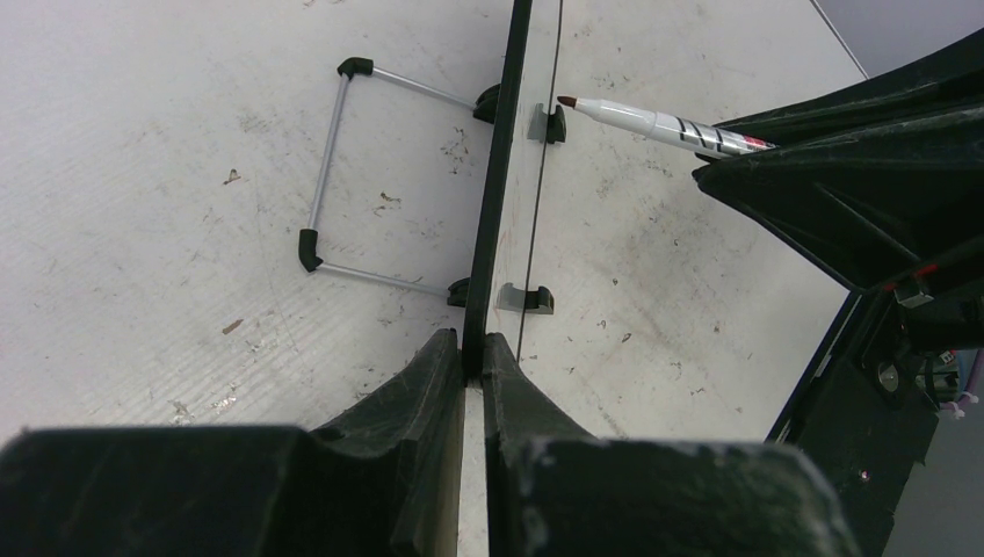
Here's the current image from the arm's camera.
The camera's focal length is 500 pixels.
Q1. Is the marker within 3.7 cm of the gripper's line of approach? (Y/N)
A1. N

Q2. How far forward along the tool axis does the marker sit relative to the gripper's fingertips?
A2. roughly 7.6 cm

